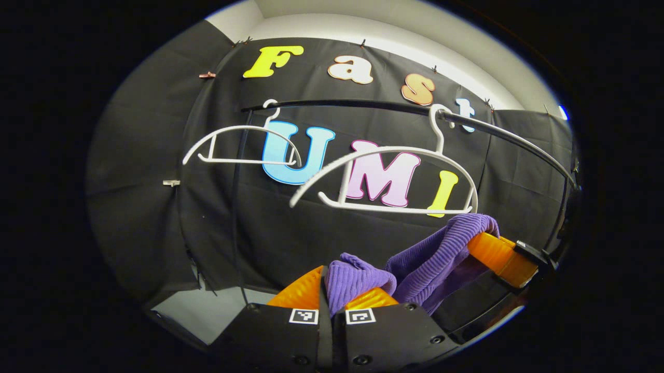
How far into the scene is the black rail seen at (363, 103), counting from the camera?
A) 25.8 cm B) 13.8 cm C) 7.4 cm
A
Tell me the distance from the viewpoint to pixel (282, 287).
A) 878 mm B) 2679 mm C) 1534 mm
A
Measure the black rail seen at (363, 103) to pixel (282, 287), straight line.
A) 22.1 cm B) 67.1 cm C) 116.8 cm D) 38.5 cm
C
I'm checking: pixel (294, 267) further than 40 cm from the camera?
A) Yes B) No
A
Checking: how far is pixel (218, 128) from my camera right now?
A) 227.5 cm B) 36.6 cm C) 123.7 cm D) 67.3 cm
D
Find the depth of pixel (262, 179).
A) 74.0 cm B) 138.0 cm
A
